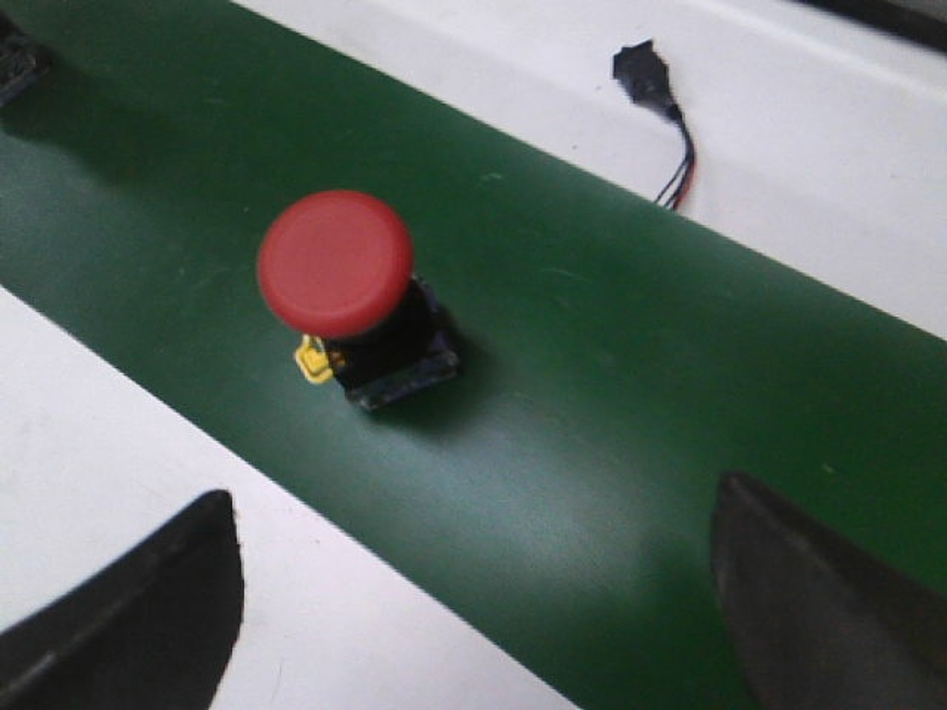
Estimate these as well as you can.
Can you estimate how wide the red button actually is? 3.8 centimeters
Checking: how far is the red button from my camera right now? 17.6 centimeters
